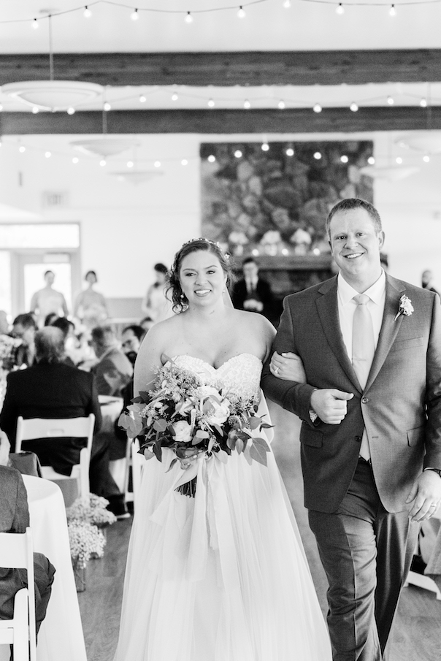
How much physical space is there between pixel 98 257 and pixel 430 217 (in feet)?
20.6

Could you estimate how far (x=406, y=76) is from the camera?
1216 cm

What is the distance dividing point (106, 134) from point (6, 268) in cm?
514

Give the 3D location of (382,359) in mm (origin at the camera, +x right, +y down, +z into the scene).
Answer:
(531, 96, 3468)

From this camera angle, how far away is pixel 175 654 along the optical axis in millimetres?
3606

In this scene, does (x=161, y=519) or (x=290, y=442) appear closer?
(x=161, y=519)

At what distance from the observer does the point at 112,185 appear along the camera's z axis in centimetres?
1987

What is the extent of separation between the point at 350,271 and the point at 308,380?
1.30ft

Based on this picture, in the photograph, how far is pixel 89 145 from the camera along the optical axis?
13542mm

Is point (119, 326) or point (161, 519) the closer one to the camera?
point (161, 519)

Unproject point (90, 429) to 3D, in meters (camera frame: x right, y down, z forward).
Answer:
(-0.78, 0.60, 6.36)

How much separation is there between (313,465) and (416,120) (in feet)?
44.7

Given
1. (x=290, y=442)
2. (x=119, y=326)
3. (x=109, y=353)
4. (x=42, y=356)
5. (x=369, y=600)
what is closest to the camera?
(x=369, y=600)

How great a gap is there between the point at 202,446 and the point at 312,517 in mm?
449

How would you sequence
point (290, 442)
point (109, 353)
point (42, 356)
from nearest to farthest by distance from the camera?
point (42, 356), point (109, 353), point (290, 442)

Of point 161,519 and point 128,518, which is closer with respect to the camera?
point 161,519

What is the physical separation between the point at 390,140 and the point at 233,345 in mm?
16131

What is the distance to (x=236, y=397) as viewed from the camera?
371cm

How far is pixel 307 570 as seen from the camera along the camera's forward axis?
3903 mm

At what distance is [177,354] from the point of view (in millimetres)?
3836

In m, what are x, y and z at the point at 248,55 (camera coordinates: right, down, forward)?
(0.32, -3.07, 12.11)

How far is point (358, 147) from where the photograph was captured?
19.7 metres

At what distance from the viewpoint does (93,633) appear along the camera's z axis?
16.1 feet
